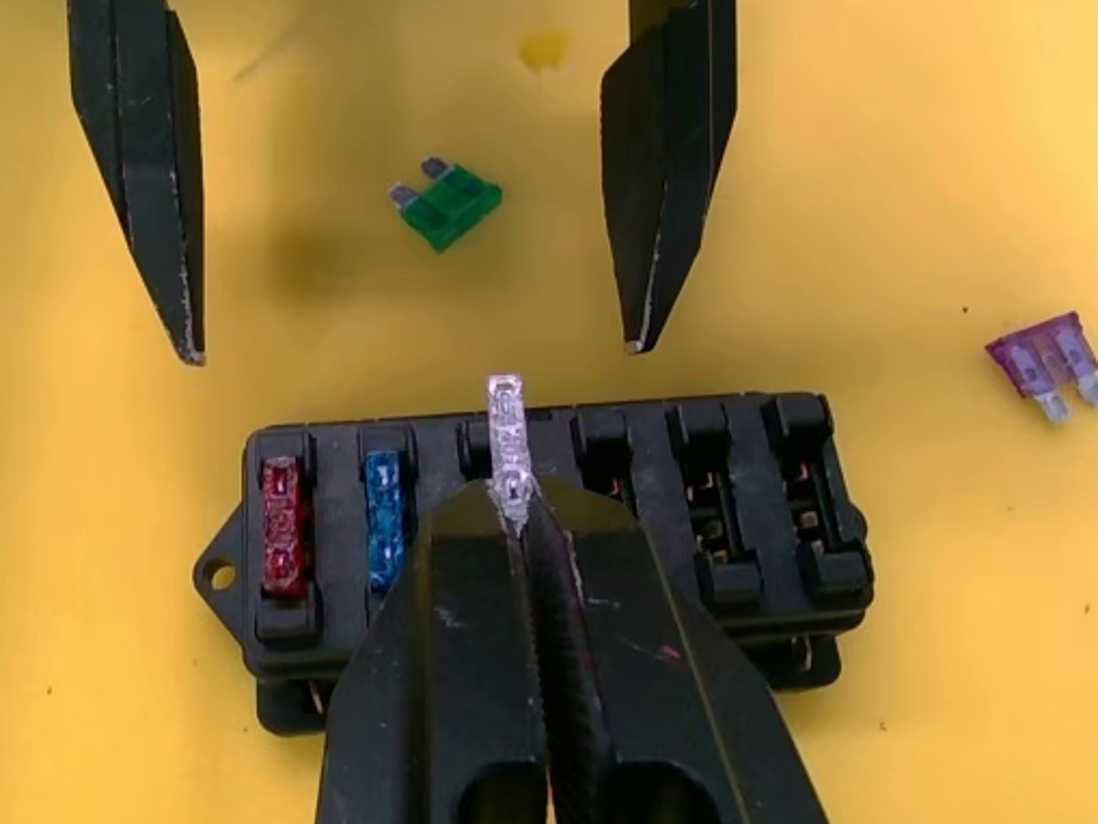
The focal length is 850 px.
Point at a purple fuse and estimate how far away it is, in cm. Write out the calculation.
Location: (1047, 367)
Endpoints: (1031, 327), (1068, 416)
Apparent size = sqrt((1068 - 1031)**2 + (416 - 327)**2) = 96 px
True size ~ 1.9 cm
Distance from the camera = focal length * true size / apparent size = 850 * 1.9 / 96 = 16.8 cm
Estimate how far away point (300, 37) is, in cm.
19.3
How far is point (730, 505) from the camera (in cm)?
12.6
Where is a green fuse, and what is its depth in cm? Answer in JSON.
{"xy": [449, 203], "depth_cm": 17.5}
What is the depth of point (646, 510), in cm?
12.5
